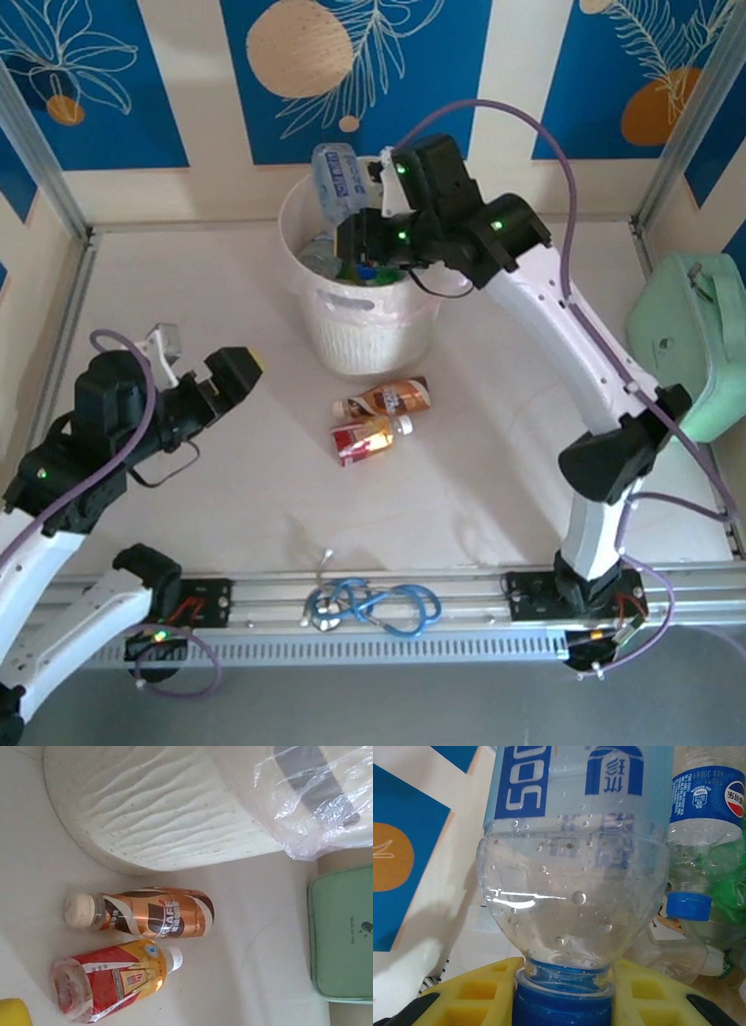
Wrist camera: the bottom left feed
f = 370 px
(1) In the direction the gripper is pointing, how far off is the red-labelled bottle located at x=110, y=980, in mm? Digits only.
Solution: 182
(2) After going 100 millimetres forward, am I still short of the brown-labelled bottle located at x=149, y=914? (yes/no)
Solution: Yes.
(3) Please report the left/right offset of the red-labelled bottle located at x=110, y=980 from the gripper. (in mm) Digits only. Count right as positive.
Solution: -90
